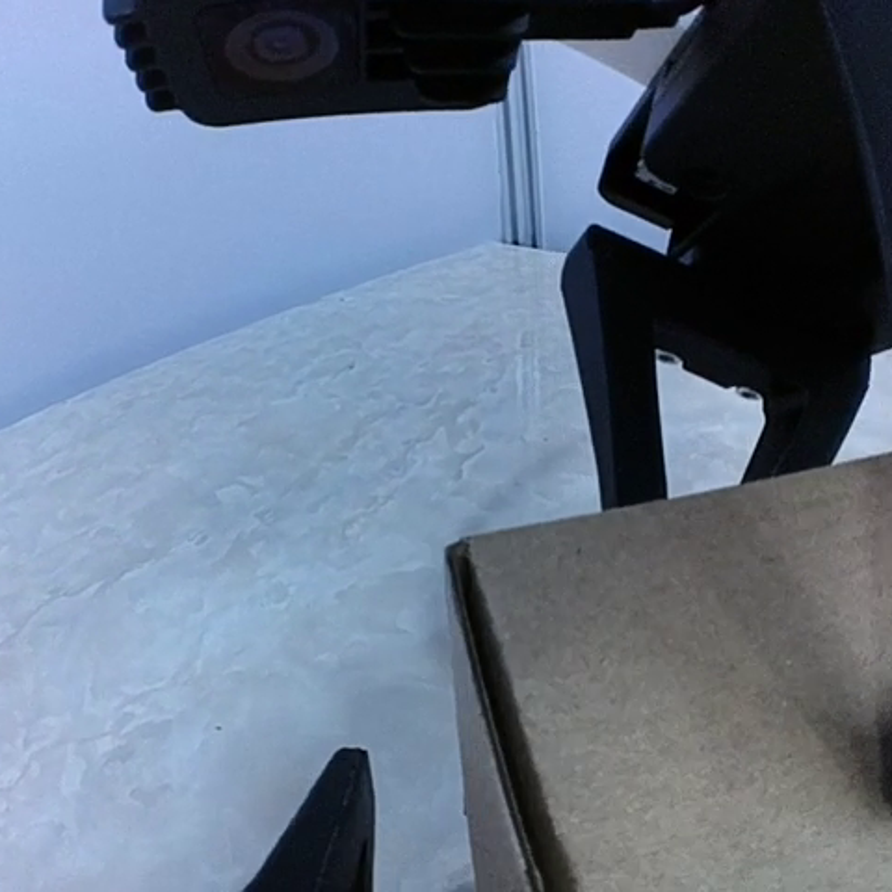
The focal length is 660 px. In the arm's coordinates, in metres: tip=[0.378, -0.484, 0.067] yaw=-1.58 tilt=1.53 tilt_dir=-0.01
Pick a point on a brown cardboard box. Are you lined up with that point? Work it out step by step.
Brown cardboard box: pixel (679, 664)
Spot straight below the gripper: (446, 771)
Gap right in the image ≈ 0.025 m
Gap up in the image ≈ -0.019 m, after correcting for the viewing angle (in raw pixels, the point is above the landing spot)
Image right, in the arm's axes = (cos(yaw), sin(yaw)) = (cos(-1.58), sin(-1.58)) = (-0.009, -1.000)
Image up, in the arm's axes = (-sin(yaw), cos(yaw)) = (1.000, -0.009)
Move = gap right · image right + gap up · image up = 0.025 · (-0.009, -1.000) + (-0.019) · (1.000, -0.009) = (-0.019, -0.025) m
New position = tip + move = (0.378, -0.484) + (-0.019, -0.025) = (0.359, -0.509) m
Distance to move = √((-0.019)² + (-0.025)²) = 0.031 m
Lined up (within 0.02 m)? 0.031 ≥ 0.02, so no
